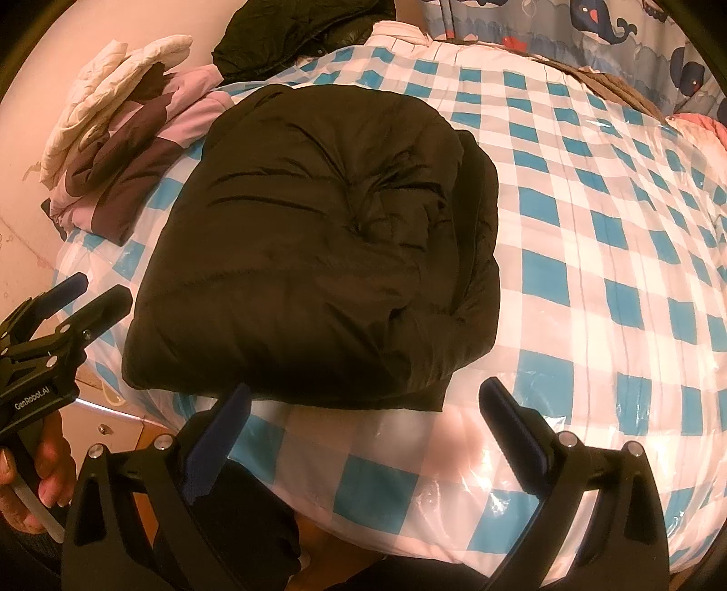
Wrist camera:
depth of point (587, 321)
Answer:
20.2 centimetres
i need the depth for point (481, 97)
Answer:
42.8 centimetres
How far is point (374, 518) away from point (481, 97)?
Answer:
67.8 centimetres
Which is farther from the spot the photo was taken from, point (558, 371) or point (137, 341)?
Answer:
point (558, 371)
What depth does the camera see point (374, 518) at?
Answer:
16.4 centimetres
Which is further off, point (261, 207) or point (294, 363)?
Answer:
point (261, 207)
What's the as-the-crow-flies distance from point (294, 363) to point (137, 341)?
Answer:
10.6 centimetres
